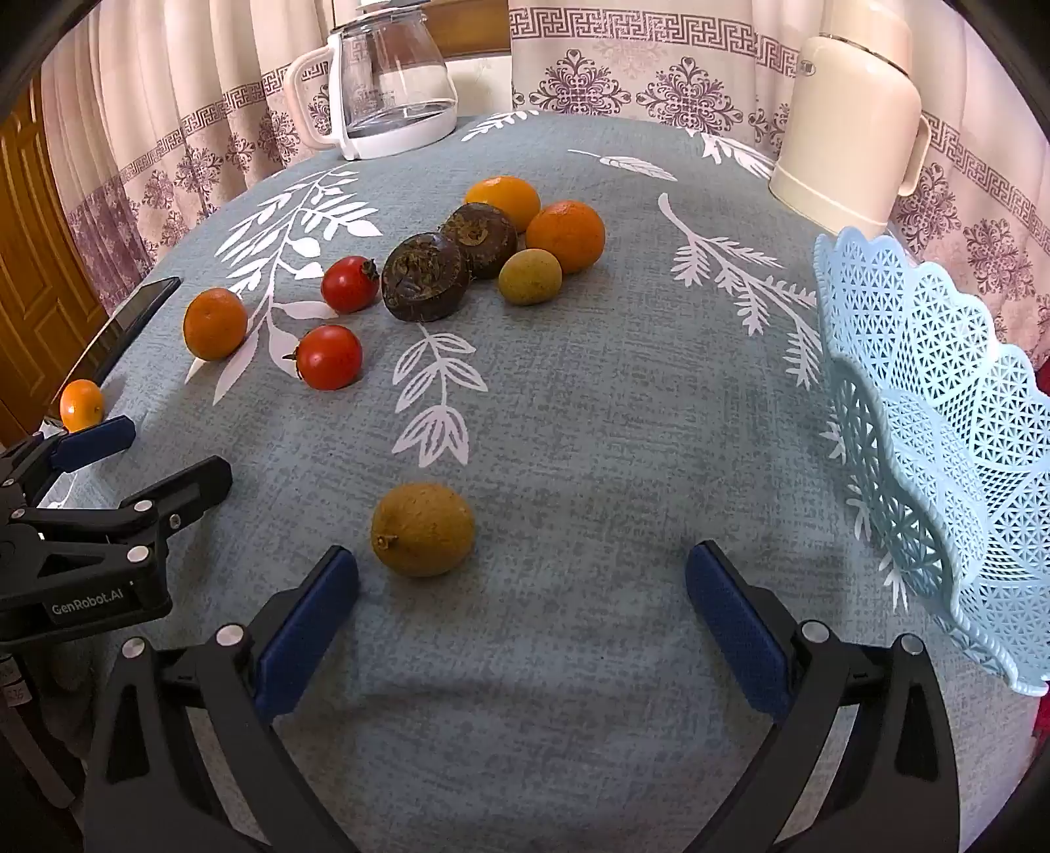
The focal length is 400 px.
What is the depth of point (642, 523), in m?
0.115
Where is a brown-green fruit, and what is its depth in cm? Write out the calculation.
Position in the image: (420, 522)
Edge pixels: (422, 482), (422, 576)
Size in the image = 576 - 482 = 94 px
True size ≈ 2.5 cm
Depth = focal length * true size / size in the image = 400 * 2.5 / 94 = 10.6 cm
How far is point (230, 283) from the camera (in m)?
0.220
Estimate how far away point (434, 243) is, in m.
0.164
